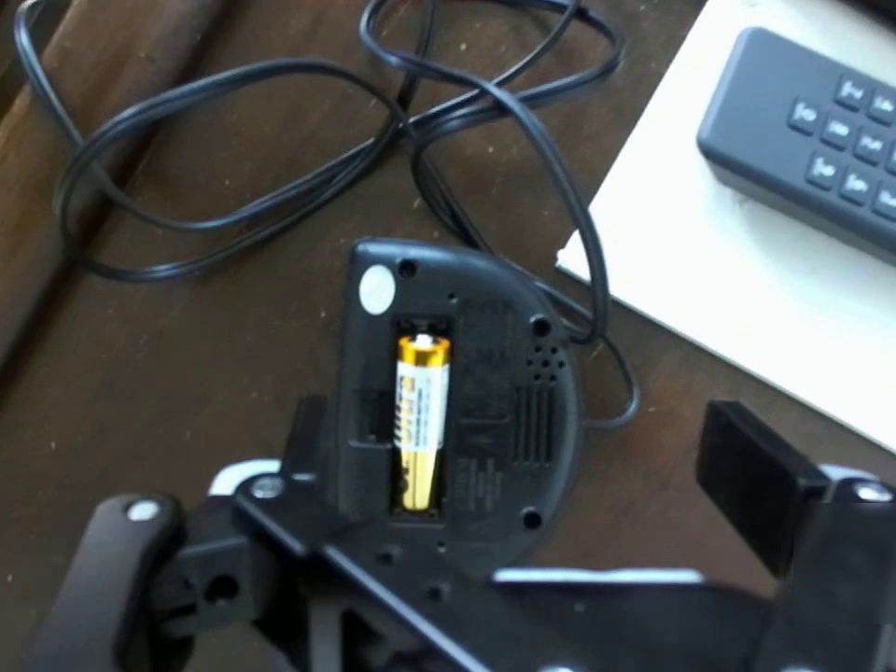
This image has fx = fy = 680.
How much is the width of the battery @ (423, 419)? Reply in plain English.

My estimate is 0.5in.

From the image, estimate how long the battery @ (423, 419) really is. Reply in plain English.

About 2.0in, I think.

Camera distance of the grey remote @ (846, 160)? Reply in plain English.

Its depth is about 7.2in.

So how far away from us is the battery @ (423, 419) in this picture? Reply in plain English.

Looks like 7.4in.

